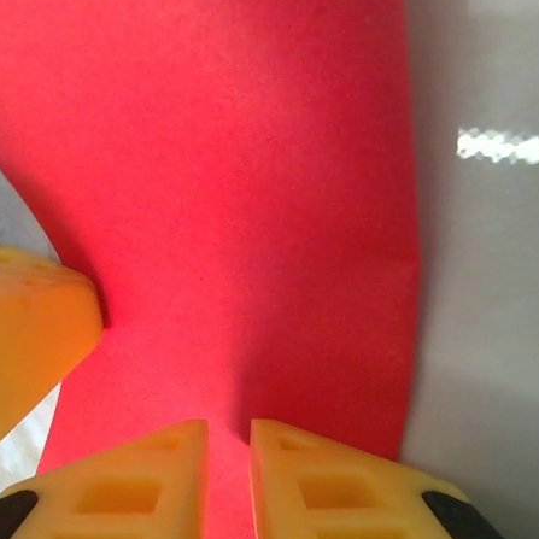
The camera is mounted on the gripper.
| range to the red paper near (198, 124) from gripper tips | 6.0 centimetres |
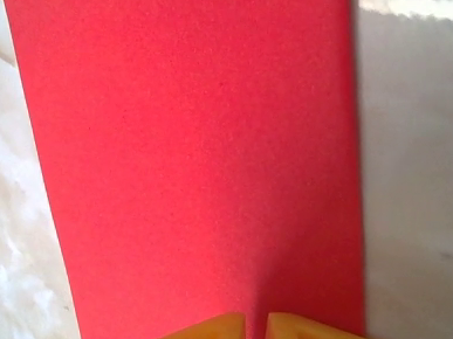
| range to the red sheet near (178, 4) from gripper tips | 6.6 centimetres |
